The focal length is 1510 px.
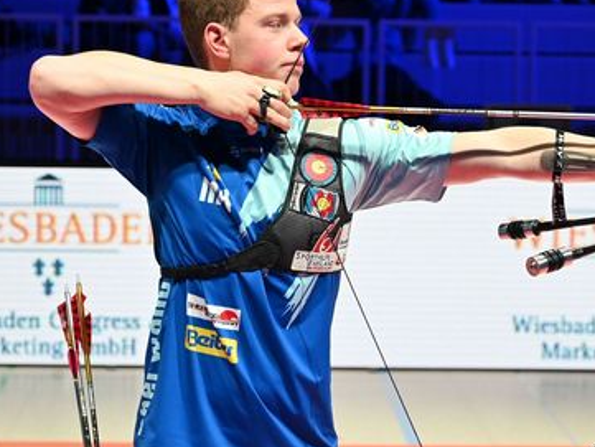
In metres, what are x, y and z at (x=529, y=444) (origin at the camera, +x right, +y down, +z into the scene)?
(0.95, 0.90, 6.14)

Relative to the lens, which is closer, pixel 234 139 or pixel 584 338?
pixel 234 139

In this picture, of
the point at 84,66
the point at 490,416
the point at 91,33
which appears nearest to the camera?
the point at 84,66

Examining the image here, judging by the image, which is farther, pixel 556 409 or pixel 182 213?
pixel 556 409

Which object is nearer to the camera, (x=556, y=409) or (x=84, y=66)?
(x=84, y=66)

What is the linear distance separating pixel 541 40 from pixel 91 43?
2.77 metres

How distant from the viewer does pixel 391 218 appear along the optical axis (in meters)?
7.64

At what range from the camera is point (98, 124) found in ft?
7.60

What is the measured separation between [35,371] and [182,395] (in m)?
5.59

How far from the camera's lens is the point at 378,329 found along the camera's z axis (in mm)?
7758

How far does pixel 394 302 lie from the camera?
25.3 ft

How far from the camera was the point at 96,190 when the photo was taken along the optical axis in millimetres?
7664

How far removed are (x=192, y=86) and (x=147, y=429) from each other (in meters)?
0.51

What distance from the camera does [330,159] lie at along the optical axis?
2.29 meters

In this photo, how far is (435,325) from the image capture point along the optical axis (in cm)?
774

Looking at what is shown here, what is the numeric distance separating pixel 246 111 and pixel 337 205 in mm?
240

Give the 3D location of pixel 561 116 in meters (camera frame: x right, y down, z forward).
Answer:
(0.40, -0.16, 2.26)

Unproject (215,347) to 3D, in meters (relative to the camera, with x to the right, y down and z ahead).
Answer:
(-0.12, 0.18, 2.20)

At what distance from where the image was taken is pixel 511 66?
9.00m

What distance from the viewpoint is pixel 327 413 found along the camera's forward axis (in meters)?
2.29

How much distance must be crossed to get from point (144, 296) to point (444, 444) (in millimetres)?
2120

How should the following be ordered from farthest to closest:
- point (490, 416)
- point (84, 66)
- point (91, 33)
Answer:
point (91, 33) > point (490, 416) > point (84, 66)

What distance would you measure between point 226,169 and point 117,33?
665cm
